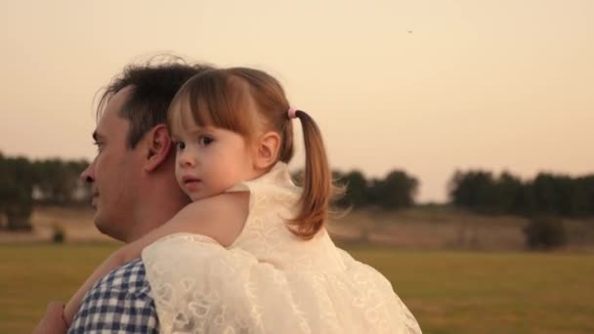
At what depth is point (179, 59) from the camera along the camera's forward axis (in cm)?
283

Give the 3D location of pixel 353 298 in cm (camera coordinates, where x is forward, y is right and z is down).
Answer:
(219, 12, 29)

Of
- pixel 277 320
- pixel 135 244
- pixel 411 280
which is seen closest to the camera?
pixel 277 320

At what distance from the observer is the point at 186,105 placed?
2322 mm

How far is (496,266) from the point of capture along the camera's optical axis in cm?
4806

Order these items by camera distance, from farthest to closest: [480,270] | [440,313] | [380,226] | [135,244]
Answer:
[380,226] → [480,270] → [440,313] → [135,244]

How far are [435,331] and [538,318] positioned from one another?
4.86 meters

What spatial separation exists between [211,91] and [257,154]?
23 centimetres

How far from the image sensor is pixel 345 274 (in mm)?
2250

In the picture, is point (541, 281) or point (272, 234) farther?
point (541, 281)

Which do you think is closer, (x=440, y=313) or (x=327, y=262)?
(x=327, y=262)

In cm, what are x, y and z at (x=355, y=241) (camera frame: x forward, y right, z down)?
(7181, 415, 533)

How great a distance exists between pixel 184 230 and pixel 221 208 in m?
0.12

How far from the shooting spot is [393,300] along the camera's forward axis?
240 centimetres

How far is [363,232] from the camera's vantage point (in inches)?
2955

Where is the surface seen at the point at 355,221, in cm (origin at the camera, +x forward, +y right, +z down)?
(7800, 451, 420)

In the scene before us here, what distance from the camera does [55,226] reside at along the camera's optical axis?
6862 cm

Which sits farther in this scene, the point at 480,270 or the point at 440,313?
the point at 480,270

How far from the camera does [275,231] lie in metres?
2.22

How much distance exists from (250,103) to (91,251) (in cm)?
5173

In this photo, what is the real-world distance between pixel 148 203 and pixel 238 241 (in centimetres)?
36

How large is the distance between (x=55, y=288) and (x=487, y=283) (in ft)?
50.2

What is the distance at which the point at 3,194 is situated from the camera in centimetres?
7369
